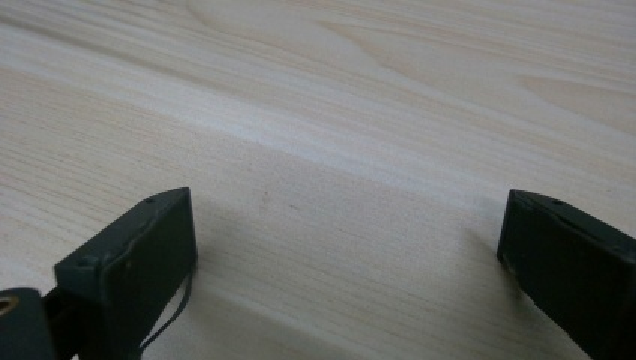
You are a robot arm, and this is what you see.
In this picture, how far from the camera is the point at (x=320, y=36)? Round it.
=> I'd say 15 centimeters.
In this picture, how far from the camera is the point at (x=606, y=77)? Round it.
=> I'd say 14 centimeters.
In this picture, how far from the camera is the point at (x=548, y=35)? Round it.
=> I'd say 15 centimeters.
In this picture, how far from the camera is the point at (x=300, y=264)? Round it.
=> I'd say 10 centimeters.
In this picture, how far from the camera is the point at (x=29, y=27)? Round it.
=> I'd say 15 centimeters.
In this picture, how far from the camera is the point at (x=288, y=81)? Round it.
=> I'd say 14 centimeters.
